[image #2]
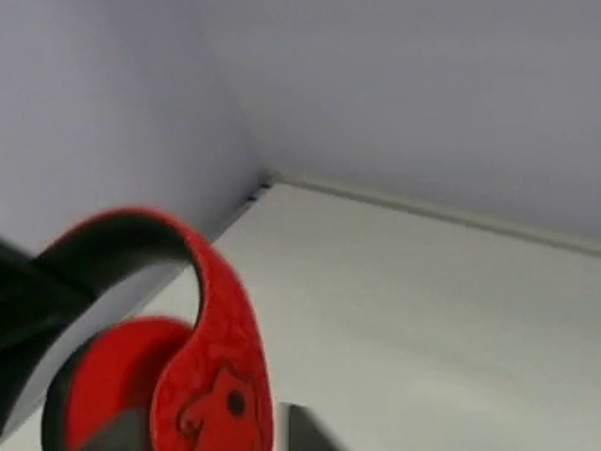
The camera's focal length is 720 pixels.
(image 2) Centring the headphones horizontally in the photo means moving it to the right.
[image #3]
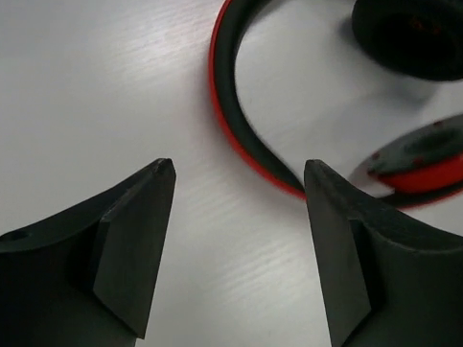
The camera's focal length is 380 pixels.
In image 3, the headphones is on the right.
